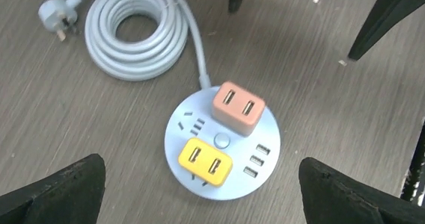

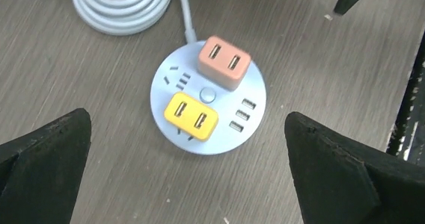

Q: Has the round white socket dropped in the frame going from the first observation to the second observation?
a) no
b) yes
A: a
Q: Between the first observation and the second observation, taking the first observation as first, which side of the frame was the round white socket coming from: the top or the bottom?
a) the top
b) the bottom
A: b
